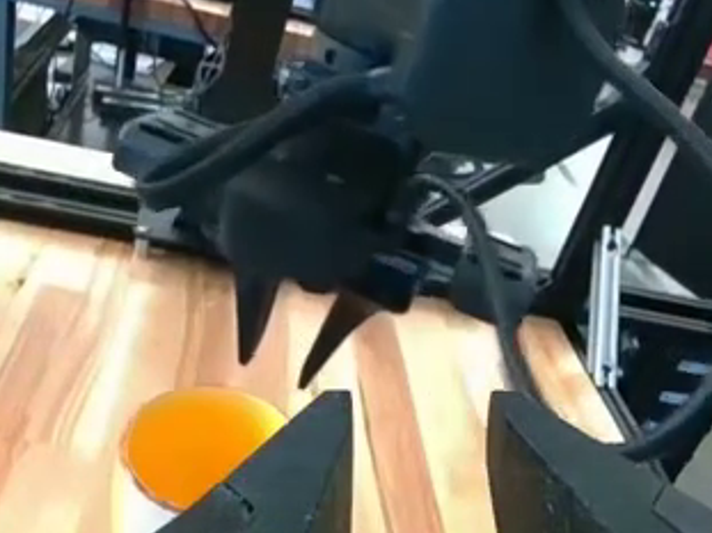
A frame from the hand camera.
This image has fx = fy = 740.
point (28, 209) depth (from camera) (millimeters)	660
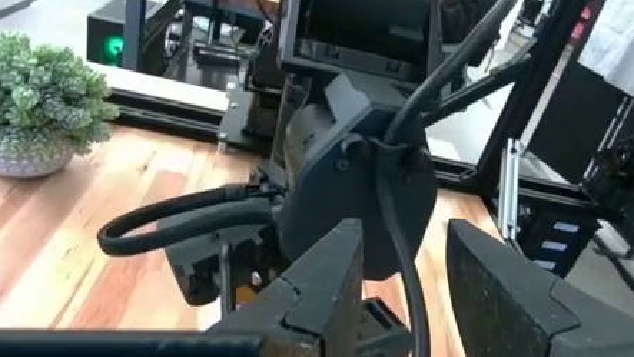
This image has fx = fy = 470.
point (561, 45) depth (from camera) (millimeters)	611
